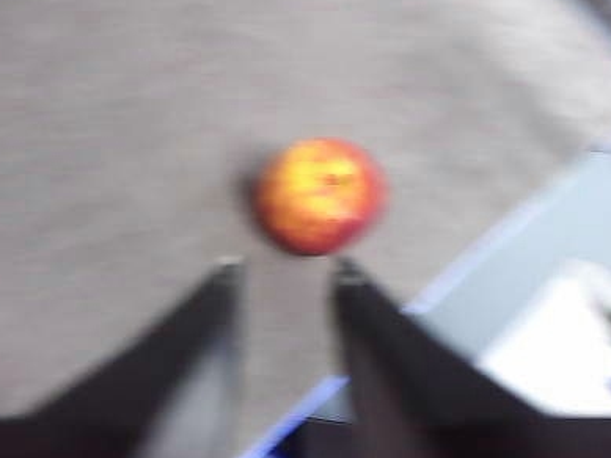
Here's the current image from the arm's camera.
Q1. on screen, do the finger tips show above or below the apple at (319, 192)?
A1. below

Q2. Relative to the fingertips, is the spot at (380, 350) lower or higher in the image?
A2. lower

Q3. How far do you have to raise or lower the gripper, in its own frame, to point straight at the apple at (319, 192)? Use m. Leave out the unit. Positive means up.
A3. -0.104

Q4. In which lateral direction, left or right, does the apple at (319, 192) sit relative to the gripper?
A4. right

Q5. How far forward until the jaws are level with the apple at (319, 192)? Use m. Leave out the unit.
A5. 0.263

